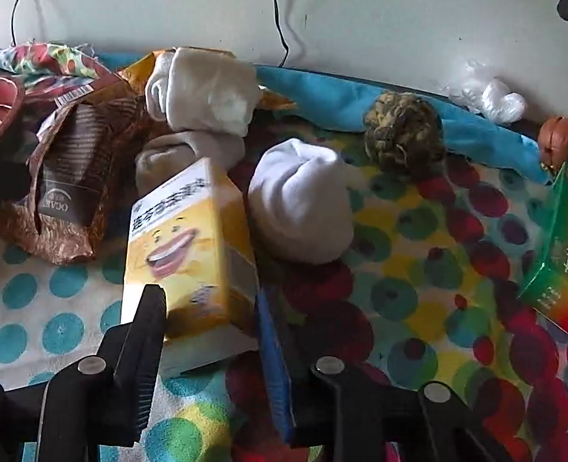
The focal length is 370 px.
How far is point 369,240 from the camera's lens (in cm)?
19.6

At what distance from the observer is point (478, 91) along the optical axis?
10.36 inches

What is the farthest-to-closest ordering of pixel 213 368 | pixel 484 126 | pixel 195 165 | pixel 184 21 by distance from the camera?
pixel 184 21, pixel 484 126, pixel 195 165, pixel 213 368

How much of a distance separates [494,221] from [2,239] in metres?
0.321

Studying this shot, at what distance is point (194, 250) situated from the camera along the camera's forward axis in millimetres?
137

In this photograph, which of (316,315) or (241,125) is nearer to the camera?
(316,315)

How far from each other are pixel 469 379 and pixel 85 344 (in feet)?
0.592

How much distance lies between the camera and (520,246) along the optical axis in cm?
19.1

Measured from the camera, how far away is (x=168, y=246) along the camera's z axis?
0.474 feet

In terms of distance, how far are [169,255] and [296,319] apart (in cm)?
6.5

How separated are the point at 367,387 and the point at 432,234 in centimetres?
14.4

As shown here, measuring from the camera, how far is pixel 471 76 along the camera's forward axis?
26.2cm

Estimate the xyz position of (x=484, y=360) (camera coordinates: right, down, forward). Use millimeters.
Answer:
(98, 61, 147)

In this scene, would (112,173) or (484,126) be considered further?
(484,126)

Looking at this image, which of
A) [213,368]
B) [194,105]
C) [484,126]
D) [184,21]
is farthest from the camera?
[184,21]

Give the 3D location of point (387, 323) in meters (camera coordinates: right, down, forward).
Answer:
(0.050, 0.043, 0.163)

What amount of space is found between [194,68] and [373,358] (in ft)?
0.583

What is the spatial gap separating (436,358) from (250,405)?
84 millimetres

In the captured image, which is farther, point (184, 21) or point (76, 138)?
point (184, 21)

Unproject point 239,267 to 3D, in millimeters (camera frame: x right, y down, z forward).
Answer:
(-17, 14, 137)

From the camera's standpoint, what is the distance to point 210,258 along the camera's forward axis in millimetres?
132

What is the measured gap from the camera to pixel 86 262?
0.595ft

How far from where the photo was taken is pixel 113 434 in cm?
6.3
